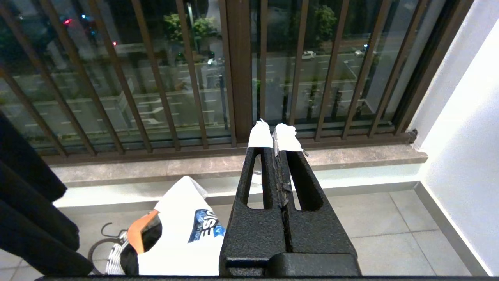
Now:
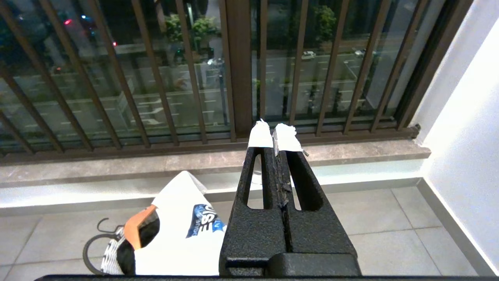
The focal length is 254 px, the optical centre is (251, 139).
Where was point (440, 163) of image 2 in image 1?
[437, 167]
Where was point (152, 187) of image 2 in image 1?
[154, 191]
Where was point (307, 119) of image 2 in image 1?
[306, 123]
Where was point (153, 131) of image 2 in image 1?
[154, 136]
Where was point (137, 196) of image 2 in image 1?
[139, 200]
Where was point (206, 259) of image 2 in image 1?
[208, 263]
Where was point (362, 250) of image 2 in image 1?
[360, 253]
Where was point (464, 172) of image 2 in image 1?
[460, 176]
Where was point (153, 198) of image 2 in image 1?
[155, 202]
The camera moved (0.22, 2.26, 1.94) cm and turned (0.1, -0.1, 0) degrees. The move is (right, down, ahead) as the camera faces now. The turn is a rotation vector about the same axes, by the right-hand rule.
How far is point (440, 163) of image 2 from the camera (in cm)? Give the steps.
In image 1: (437, 167)
Lens distortion: small
Corrected for the turn = (437, 167) rotated by (-0.1, 0.1, 0) degrees = (438, 167)
Disparity in y = 167 - 163 = 4 px, too small to triangulate
Estimated depth ~ 111.4 cm
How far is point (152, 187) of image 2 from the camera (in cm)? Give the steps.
In image 1: (154, 191)
Lens distortion: small
Corrected for the turn = (154, 191) rotated by (-0.1, 0.1, 0) degrees = (154, 191)
Disparity in y = 191 - 187 = 4 px, too small to triangulate
Estimated depth ~ 117.9 cm
